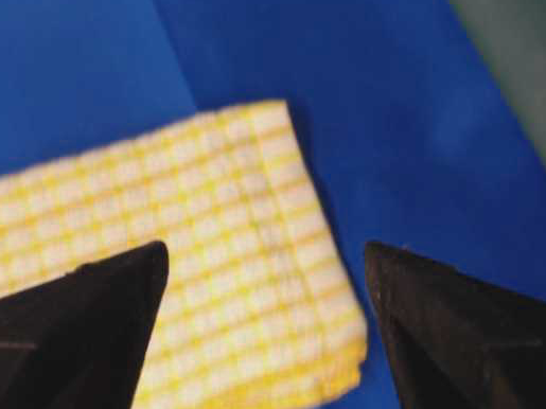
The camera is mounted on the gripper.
[request] Let me know the depth of the rectangular thin yellow-and-white checked towel at 228,289.
[reply] approximately 30.2 centimeters
[request] depth of point 176,374
[reply] approximately 28.8 centimeters
[request] please estimate depth for point 279,231
[reply] approximately 31.3 centimeters
[request] I want to know how far point 448,260 is from the camera.
[reply] approximately 31.4 centimeters
[request] What distance separates point 279,231 from the rectangular thin yellow-and-white checked towel at 228,289?
[reply] approximately 3.6 centimeters
[request] How far away from the viewer does point 459,104 sit?
[reply] approximately 34.4 centimeters
